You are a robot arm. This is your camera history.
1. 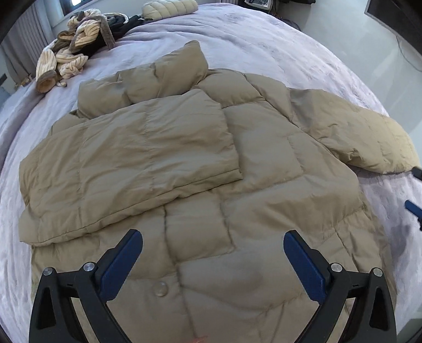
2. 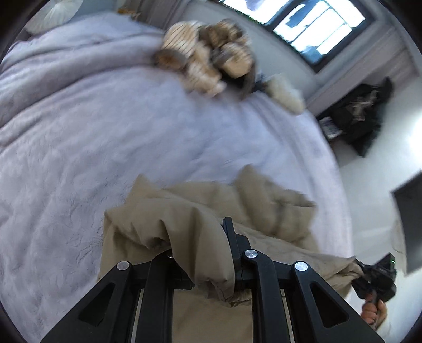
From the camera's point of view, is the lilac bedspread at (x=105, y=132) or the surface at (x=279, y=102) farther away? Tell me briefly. The surface at (x=279, y=102) is further away.
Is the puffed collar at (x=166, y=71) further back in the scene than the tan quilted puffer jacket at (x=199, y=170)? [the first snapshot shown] Yes
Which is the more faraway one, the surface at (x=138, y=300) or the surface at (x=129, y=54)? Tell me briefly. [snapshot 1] My answer is the surface at (x=129, y=54).
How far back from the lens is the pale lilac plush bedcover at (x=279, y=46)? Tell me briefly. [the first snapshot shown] Depth: 0.371m.
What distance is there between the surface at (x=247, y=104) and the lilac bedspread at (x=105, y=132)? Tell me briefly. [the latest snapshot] Best guess: 0.505m.
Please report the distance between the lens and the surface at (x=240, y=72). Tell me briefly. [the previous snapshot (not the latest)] About 0.256m from the camera.
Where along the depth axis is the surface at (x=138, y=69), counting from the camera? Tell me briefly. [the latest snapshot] Its depth is about 0.389m.
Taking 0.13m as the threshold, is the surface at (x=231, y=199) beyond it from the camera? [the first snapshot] Yes
